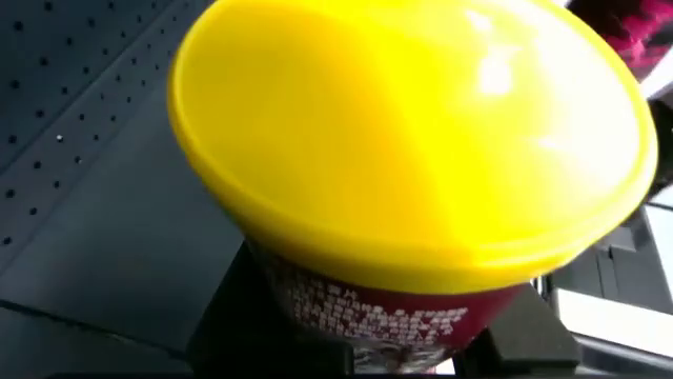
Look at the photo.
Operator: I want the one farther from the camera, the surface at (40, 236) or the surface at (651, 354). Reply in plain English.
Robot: Probably the surface at (651, 354).
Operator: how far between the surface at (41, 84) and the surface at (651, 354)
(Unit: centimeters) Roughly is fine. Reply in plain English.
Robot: About 64 cm.
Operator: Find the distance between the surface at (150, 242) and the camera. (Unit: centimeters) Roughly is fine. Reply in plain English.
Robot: About 26 cm.
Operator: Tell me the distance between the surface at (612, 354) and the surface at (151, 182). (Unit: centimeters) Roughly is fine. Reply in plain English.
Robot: I get 51 cm.
